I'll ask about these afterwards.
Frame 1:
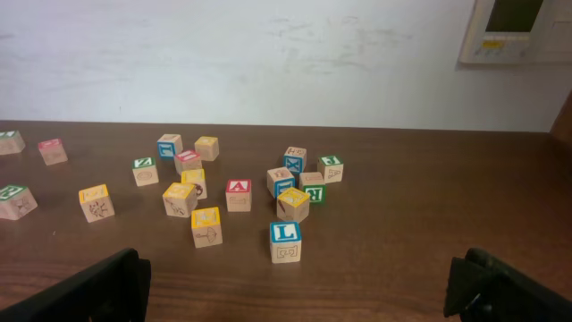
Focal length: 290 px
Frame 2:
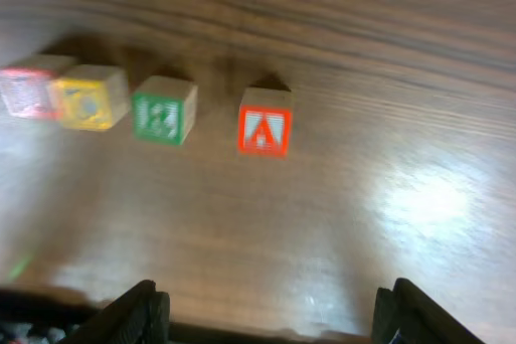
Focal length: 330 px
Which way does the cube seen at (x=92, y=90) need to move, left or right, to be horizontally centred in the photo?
right
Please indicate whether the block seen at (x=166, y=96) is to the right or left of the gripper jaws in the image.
left
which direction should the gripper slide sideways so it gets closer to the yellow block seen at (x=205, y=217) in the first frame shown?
left
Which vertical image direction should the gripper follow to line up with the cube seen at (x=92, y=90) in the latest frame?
up
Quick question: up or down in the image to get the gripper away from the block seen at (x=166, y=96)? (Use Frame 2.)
down
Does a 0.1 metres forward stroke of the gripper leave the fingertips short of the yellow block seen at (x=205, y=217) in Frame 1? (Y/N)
Y.
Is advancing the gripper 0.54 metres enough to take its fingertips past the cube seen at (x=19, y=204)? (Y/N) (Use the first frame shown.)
Y.
